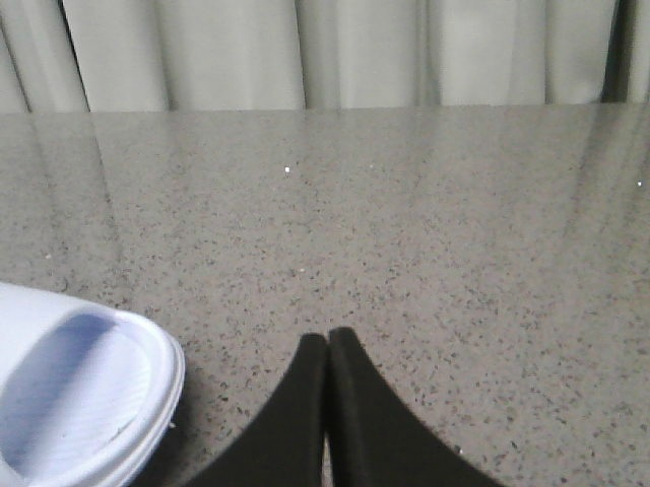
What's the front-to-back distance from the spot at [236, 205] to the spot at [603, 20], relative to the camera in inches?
7.7 inches.
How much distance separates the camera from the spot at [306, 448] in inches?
2.7 inches.
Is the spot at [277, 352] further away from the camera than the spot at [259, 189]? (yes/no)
No.
